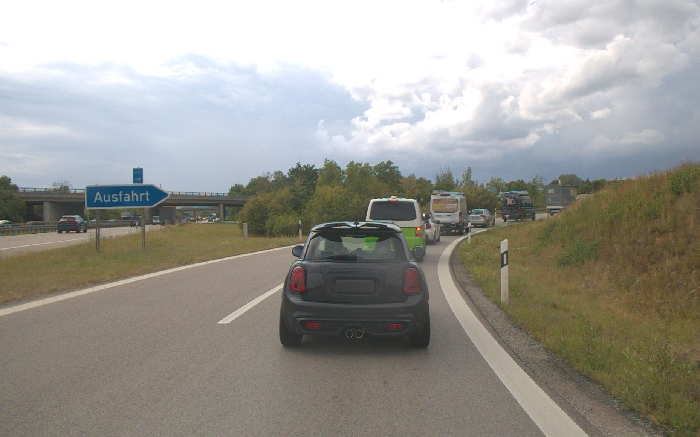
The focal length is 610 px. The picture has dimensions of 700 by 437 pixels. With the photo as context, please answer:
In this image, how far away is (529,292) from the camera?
1093 cm

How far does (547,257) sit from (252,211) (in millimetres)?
41141

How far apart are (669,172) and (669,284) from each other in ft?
34.8

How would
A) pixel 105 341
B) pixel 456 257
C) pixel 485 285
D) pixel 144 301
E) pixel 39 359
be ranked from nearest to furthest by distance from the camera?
pixel 39 359 < pixel 105 341 < pixel 144 301 < pixel 485 285 < pixel 456 257

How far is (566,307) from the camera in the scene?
10.0 meters

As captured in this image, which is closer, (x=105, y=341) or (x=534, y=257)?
(x=105, y=341)

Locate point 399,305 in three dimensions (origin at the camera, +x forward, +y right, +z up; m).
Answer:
(6.55, 0.53, -0.89)

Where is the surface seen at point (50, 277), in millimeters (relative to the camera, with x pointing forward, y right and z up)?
(14519, -7104, -1328)

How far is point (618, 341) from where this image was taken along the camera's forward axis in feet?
23.7

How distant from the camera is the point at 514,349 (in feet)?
23.5

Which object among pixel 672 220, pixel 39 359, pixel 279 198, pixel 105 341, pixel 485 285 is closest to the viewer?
pixel 39 359

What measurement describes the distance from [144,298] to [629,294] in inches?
378

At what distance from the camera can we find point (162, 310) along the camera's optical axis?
9.73 meters

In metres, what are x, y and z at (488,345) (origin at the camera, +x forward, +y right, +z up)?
(7.16, 1.63, -1.43)

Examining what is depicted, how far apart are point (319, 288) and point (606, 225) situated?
16009 mm

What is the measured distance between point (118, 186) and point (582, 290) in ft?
63.9

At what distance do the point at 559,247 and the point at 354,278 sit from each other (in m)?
17.7

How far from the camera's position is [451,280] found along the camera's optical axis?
45.8 ft

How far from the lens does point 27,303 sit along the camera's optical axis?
33.1 feet

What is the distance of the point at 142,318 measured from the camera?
28.7 ft

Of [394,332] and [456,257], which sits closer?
[394,332]

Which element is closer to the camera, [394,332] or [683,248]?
[394,332]

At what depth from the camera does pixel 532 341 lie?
7659mm
